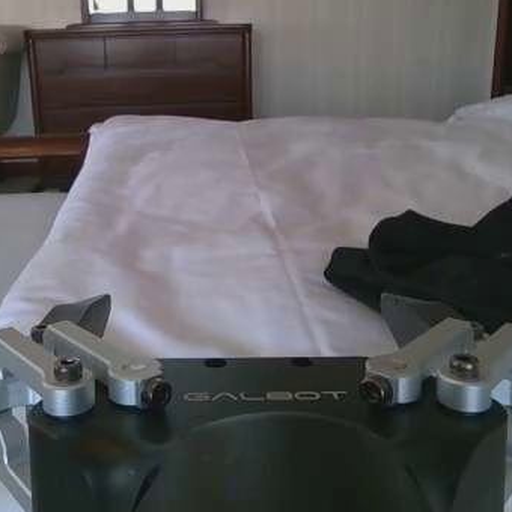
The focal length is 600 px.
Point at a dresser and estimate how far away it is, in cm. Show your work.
Position in the image: (94, 73)
Edges: (30, 82), (250, 66)
Span in pixels = sqrt((250 - 30)**2 + (82 - 66)**2) = 221 px
Real span ~ 110.5 cm
Depth = focal length * real span / span in pixels = 600 * 110.5 / 221 = 300.0 cm
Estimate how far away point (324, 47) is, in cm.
351.1
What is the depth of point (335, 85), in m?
3.568
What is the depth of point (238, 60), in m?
3.030
